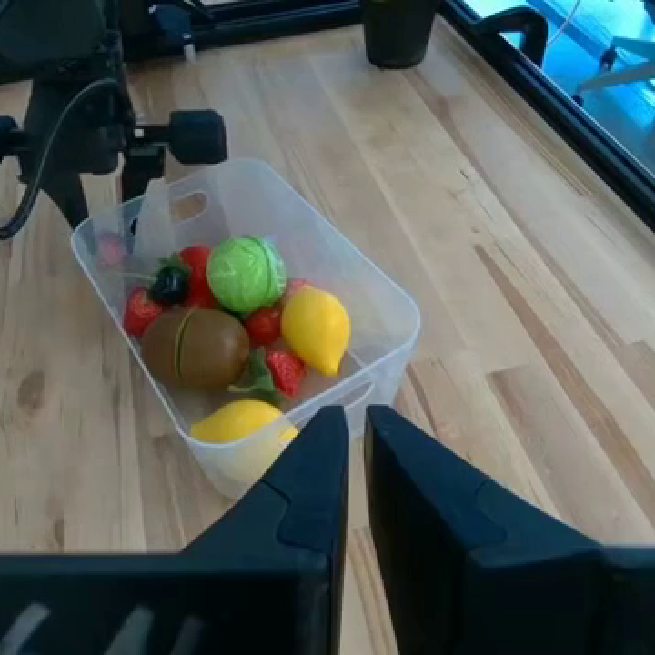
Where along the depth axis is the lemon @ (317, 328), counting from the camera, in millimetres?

Maybe 328 millimetres.

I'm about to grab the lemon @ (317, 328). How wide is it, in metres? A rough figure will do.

0.04 metres

